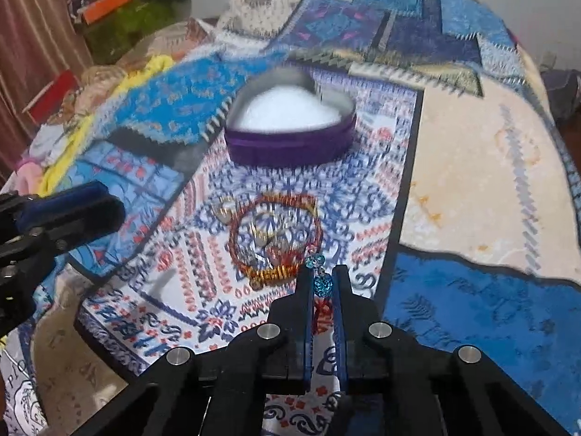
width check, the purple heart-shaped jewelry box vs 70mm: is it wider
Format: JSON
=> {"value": true}
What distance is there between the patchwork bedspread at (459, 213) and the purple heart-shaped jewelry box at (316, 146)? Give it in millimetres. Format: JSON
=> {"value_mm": 113}
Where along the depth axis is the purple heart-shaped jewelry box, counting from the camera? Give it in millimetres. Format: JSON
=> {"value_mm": 205}
